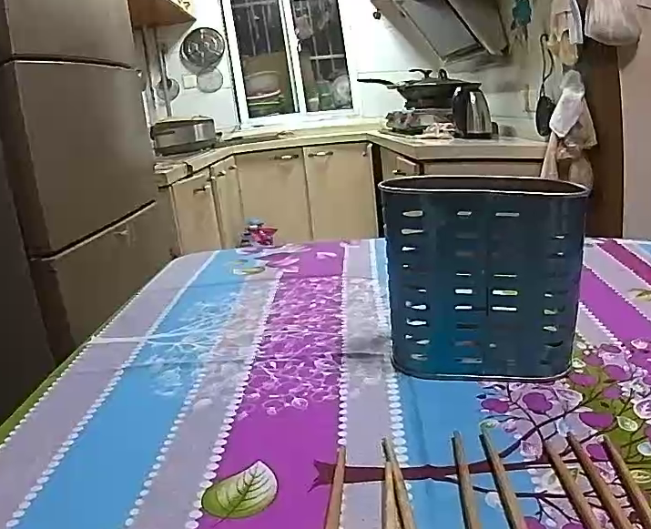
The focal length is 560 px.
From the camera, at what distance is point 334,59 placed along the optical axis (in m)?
3.607

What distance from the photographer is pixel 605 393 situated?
1.231 ft

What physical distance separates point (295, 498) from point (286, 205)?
3.030 m

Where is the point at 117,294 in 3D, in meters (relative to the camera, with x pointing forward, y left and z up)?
(1.082, 0.418, -0.053)

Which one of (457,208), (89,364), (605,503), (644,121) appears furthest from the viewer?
(644,121)

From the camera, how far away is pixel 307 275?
0.684 m

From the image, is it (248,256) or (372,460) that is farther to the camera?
(248,256)

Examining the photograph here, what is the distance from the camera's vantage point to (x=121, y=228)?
113.1 centimetres

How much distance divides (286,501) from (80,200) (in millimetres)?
851

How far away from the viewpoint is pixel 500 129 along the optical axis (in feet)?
8.259

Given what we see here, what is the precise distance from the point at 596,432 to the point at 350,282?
365mm

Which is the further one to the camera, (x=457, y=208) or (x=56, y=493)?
(x=457, y=208)

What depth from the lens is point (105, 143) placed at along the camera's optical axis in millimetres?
1097

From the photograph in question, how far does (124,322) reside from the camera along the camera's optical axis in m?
0.587

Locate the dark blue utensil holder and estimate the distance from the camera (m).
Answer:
(481, 277), 0.387 m

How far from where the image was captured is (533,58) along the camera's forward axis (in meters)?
1.999

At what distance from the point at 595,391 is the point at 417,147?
149.9 centimetres

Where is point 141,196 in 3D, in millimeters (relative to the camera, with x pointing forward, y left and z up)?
(1267, 423, 171)
